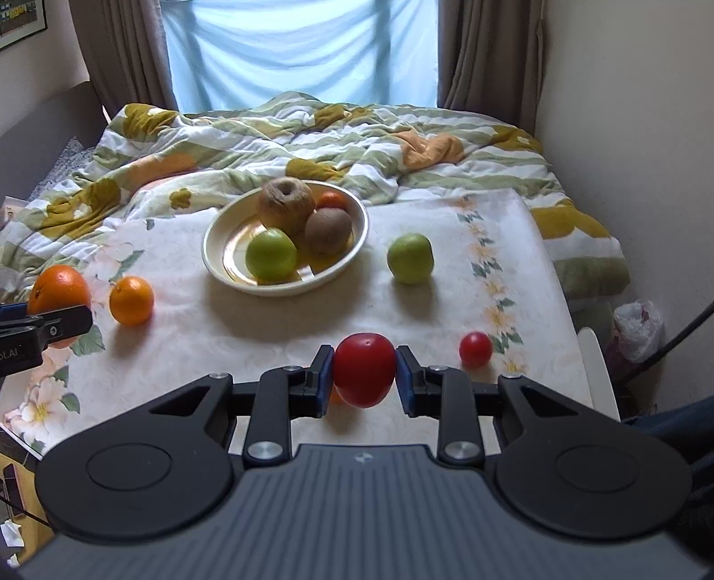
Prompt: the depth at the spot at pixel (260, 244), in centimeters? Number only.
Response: 31.7

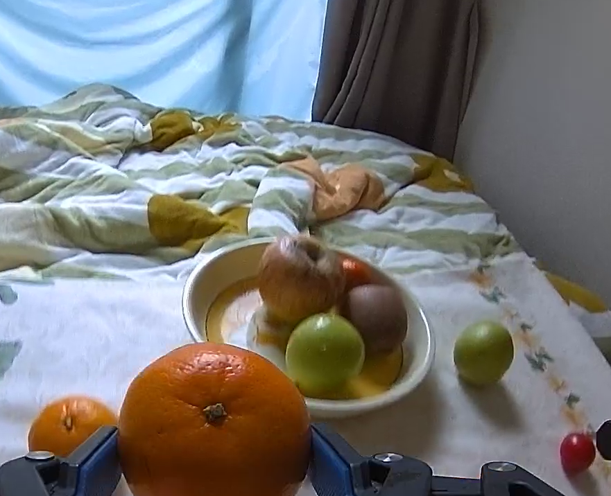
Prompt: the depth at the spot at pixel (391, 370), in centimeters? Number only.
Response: 38.2

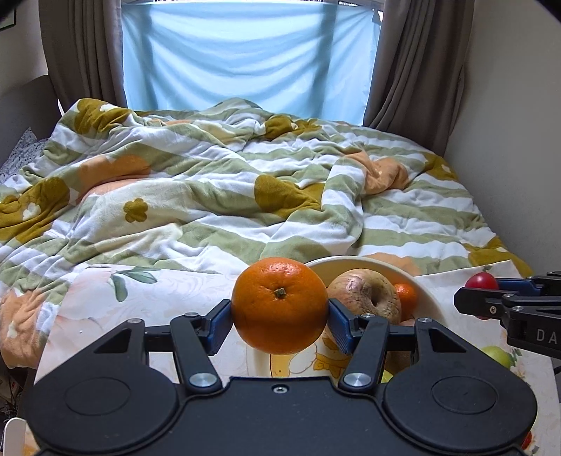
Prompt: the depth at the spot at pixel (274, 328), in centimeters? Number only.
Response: 11.6

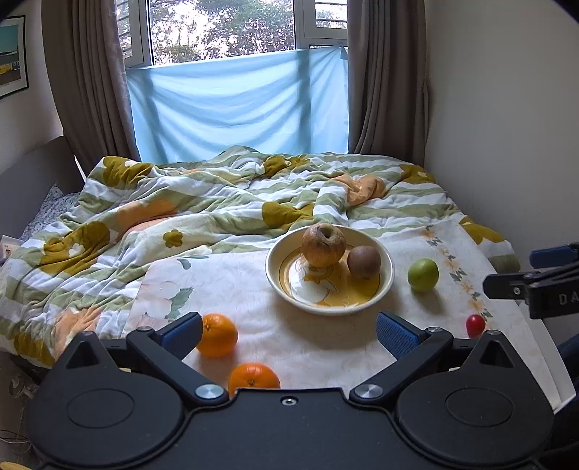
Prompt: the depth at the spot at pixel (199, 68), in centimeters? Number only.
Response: 116.7

